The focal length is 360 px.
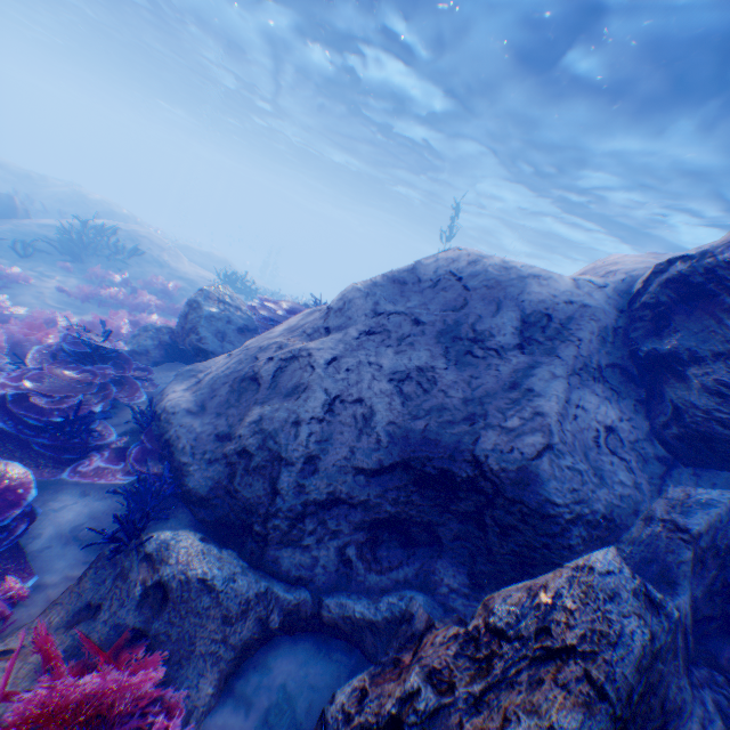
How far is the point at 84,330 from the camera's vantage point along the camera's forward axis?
5.64m

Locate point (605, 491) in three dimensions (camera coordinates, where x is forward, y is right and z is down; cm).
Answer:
(352, 231, 121)

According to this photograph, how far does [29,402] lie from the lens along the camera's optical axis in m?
4.44

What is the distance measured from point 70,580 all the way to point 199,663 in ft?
5.33

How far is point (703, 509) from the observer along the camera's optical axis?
3.06 meters

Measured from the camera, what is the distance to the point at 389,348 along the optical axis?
4555 millimetres

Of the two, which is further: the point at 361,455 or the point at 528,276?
the point at 528,276

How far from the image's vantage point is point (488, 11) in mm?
9531

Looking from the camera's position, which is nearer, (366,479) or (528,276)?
(366,479)

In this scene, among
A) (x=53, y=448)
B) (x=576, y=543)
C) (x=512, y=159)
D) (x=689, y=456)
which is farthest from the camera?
(x=512, y=159)

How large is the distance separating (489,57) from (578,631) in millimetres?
14381

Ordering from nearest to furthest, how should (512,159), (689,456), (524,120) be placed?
(689,456)
(524,120)
(512,159)

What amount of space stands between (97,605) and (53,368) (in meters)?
3.24

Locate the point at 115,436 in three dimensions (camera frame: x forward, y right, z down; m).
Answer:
(5.10, -3.48, 1.00)

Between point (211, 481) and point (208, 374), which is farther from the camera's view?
point (208, 374)

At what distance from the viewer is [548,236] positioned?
25.7 m

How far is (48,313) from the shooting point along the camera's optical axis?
8.77 meters

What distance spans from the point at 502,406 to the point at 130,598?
389 cm

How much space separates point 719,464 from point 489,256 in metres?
3.48

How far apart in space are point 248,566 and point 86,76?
58726mm

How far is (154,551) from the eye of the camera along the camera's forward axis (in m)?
3.41

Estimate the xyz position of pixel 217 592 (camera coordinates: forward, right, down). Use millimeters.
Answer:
(3215, -1301, 2004)

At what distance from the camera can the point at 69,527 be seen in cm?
400
